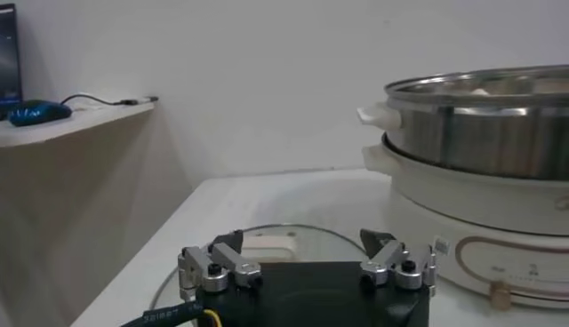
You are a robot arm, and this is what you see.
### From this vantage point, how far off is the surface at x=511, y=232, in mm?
277 mm

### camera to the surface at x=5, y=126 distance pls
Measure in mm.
505 mm

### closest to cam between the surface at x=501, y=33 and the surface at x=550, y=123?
the surface at x=550, y=123

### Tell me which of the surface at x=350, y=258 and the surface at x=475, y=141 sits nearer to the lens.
the surface at x=475, y=141

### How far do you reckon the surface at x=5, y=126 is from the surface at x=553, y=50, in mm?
1063 mm

